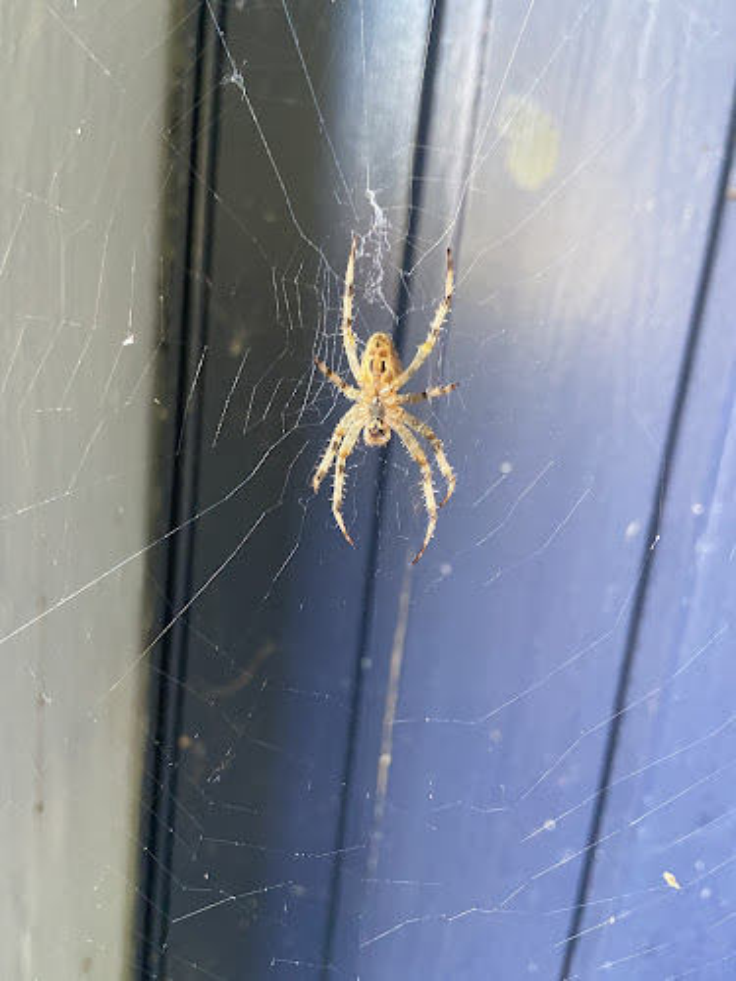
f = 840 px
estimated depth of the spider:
106 millimetres
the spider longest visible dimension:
40 millimetres
